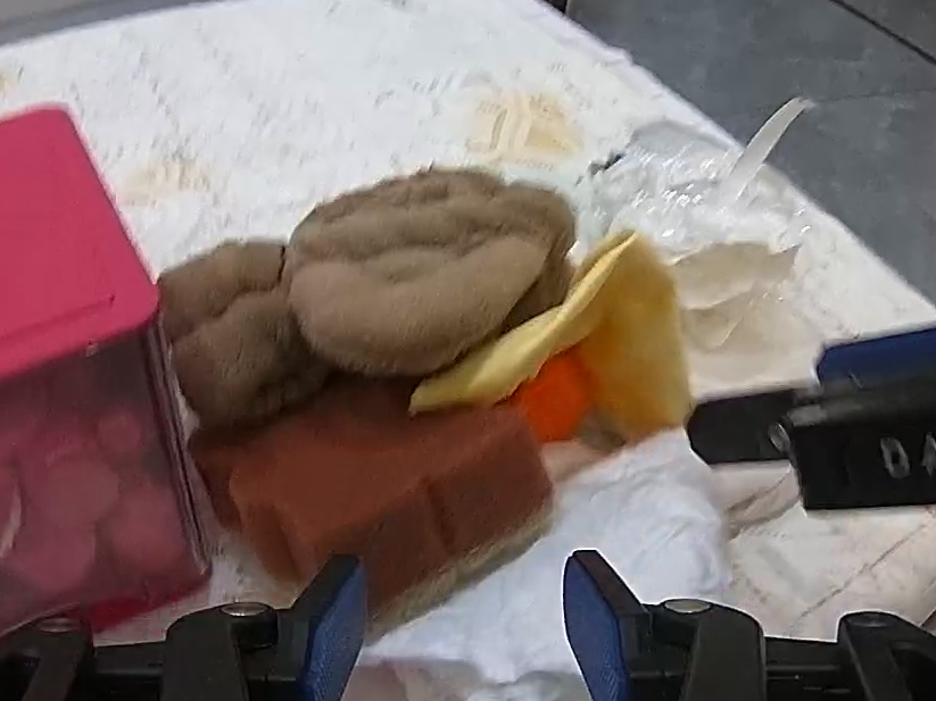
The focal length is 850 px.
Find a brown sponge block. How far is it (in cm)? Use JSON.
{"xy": [350, 475], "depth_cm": 21.0}
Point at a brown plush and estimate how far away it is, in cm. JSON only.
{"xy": [402, 275], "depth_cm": 23.3}
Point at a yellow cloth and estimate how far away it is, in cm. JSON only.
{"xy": [616, 316], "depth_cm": 26.3}
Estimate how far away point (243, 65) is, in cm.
51.6
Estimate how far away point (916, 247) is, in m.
1.213
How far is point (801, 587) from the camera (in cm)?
29.3
